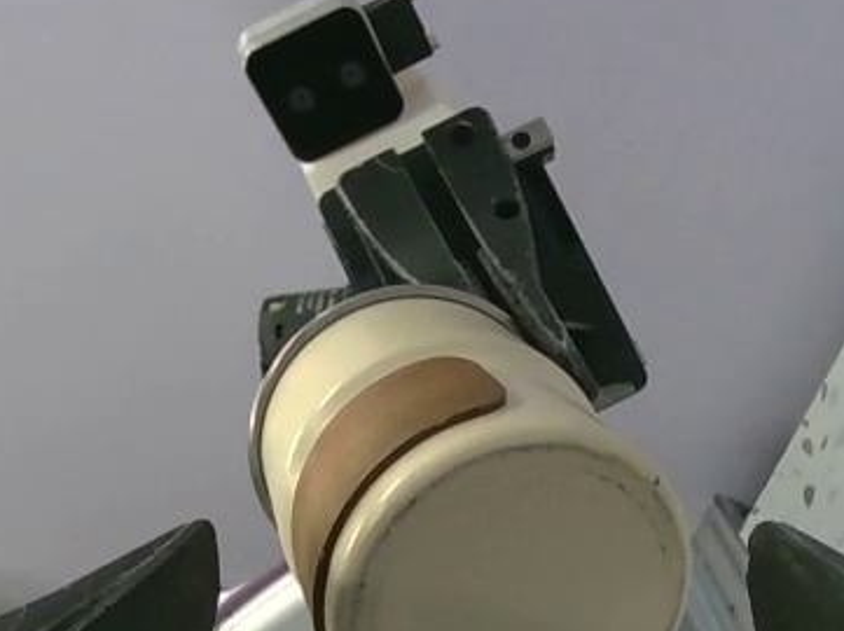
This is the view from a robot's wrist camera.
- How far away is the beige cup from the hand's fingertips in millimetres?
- 4mm
